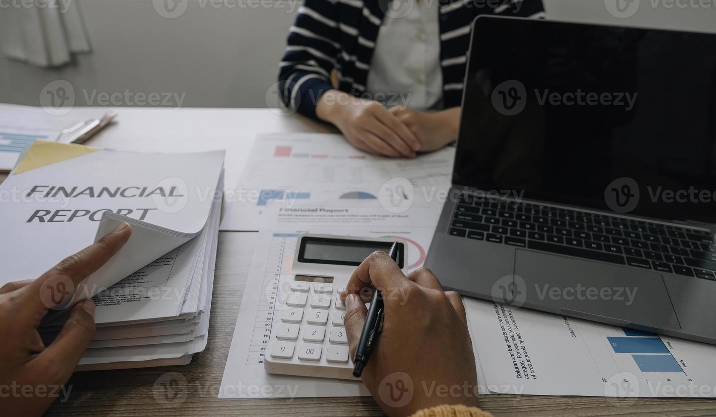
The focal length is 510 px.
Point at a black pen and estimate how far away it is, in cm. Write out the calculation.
Position in the image: (372, 325)
Edges: (356, 377), (396, 242)
Size in the image = √((396 − 356)² + (377 − 242)²) = 141 px
True size ≈ 12.2 cm
Distance from the camera = focal length × true size ÷ size in the image = 510 × 12.2 ÷ 141 = 44.1 cm
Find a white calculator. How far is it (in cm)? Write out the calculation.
Position in the image: (318, 306)
Edges: (290, 373), (346, 237)
Size in the image = √((346 − 290)² + (373 − 237)²) = 147 px
True size ≈ 14.5 cm
Distance from the camera = focal length × true size ÷ size in the image = 510 × 14.5 ÷ 147 = 50.3 cm
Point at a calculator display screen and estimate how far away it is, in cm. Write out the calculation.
Position in the image: (342, 251)
Edges: (298, 251), (402, 250)
Size in the image = √((402 − 298)² + (251 − 250)²) = 104 px
True size ≈ 11.8 cm
Distance from the camera = focal length × true size ÷ size in the image = 510 × 11.8 ÷ 104 = 57.9 cm
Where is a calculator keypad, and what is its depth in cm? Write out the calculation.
Position in the image: (311, 326)
Edges: (309, 282), (314, 366)
Size in the image = √((314 − 309)² + (366 − 282)²) = 84 px
True size ≈ 8.0 cm
Distance from the camera = focal length × true size ÷ size in the image = 510 × 8.0 ÷ 84 = 48.6 cm
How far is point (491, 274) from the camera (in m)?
0.561
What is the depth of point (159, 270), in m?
0.512
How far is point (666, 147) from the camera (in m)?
0.616
